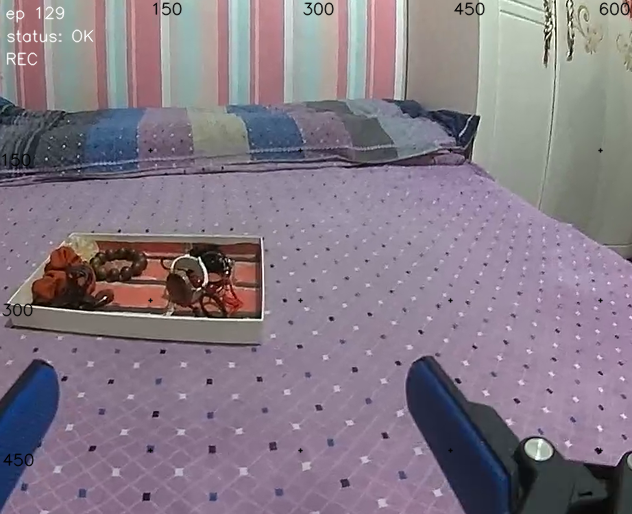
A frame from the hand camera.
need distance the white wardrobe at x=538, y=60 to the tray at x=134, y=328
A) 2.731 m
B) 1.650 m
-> B
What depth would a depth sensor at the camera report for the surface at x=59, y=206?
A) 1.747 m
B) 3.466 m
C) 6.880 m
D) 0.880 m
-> D
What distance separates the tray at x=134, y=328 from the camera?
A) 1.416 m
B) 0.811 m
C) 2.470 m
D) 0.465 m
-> D
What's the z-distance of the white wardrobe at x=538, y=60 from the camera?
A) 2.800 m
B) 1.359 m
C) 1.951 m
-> B
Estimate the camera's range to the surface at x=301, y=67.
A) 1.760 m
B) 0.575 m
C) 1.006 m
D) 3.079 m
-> A
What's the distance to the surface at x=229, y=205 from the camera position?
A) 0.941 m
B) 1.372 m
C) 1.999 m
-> A
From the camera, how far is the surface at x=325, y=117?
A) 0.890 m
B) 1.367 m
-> B
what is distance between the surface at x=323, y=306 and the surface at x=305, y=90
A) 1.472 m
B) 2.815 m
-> A
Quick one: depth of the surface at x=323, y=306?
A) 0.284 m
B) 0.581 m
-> B
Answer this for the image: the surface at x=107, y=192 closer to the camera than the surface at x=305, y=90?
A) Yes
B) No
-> A
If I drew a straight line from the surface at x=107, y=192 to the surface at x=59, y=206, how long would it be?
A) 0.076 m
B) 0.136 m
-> B
